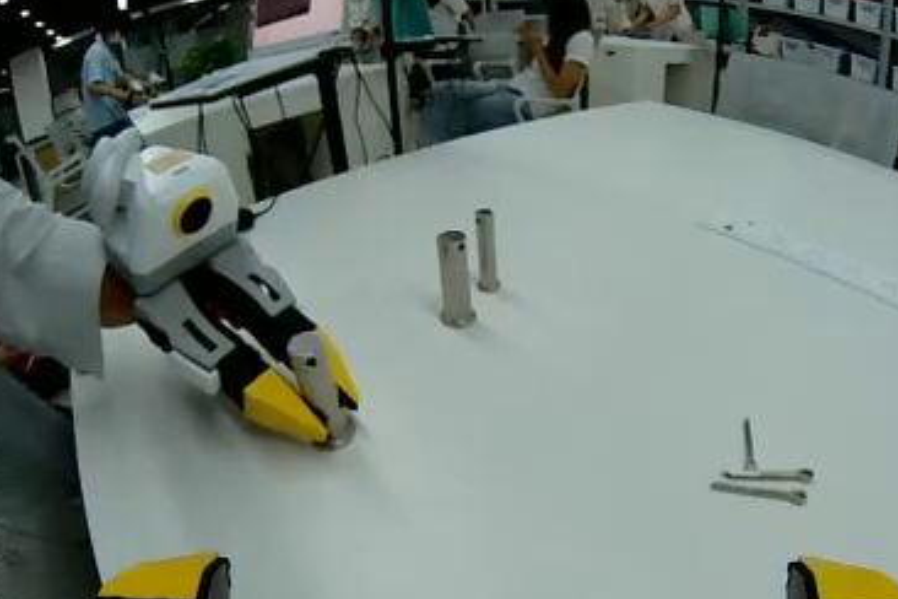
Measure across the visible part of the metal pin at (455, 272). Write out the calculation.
True size ≈ 6.7 cm
Edge pixels: (454, 231), (458, 327)
Size in pixels = √((458 - 454)² + (327 - 231)²) = 96 px
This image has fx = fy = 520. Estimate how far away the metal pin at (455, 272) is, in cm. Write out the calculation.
Depth = focal length × true size / size in pixels = 520 × 6.7 / 96 = 36.3 cm
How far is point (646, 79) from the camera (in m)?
3.206
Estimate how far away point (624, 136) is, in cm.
80.1
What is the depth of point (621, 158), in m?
0.689
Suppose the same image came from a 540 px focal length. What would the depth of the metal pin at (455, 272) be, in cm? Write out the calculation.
Depth = focal length × true size / size in pixels = 540 × 6.7 / 96 = 37.7 cm
